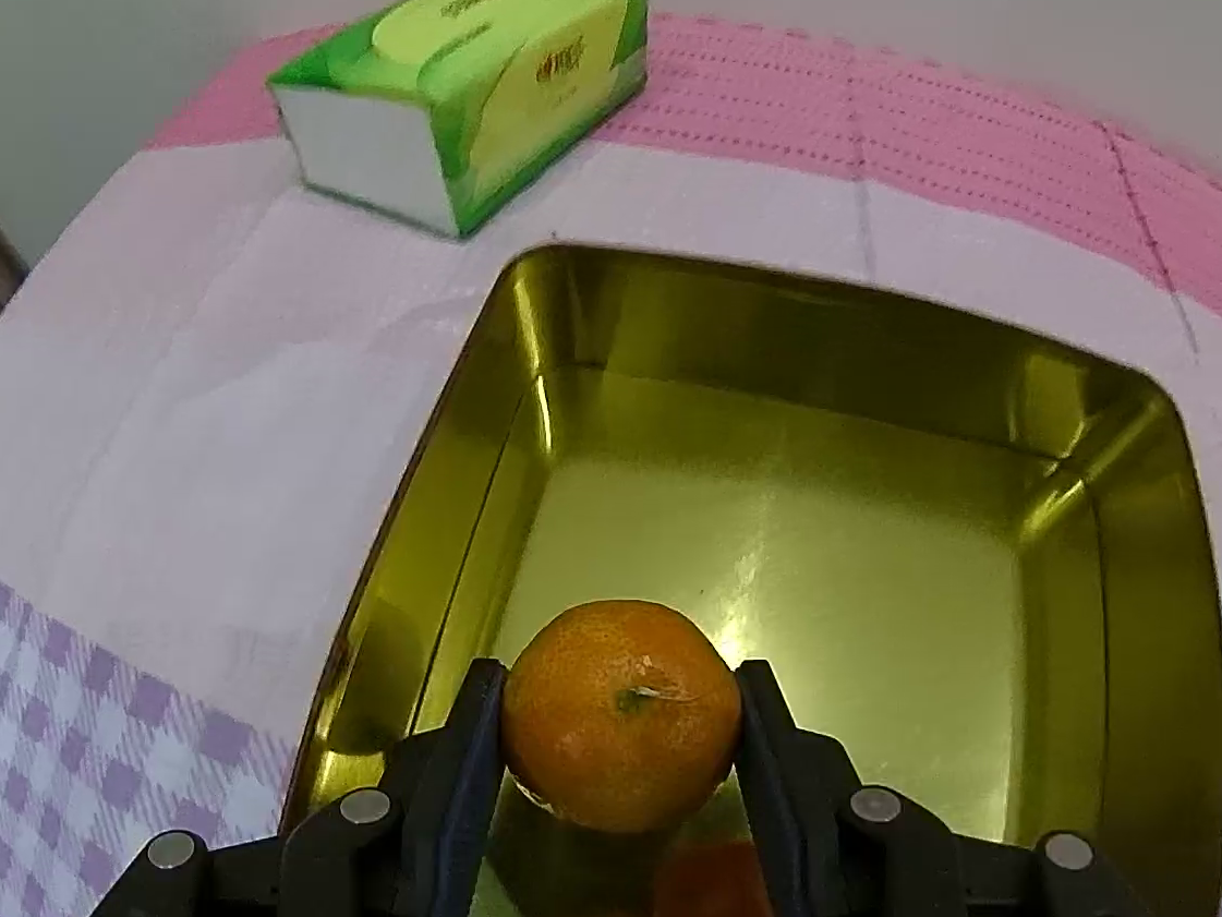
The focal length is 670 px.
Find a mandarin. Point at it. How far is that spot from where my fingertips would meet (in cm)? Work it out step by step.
Where the fingertips would meet: pixel (620, 682), depth ≈ 13.1 cm
Mandarin: pixel (622, 712), depth ≈ 9.9 cm
Forward = object depth − fingertip depth = 9.9 − 13.1 = -3.2 cm
Right of the fingertips ≈ 0.0 cm
Down from the fingertips ≈ -0.4 cm
Total distance = √(forward² + right² + down²) = √((-3.2)² + 0.0² + (-0.4)²) = 3.2 cm
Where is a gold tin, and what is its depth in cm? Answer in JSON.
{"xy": [1160, 593], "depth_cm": 12.5}
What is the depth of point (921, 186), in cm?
23.5
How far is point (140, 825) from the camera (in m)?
0.131
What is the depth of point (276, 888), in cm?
6.5
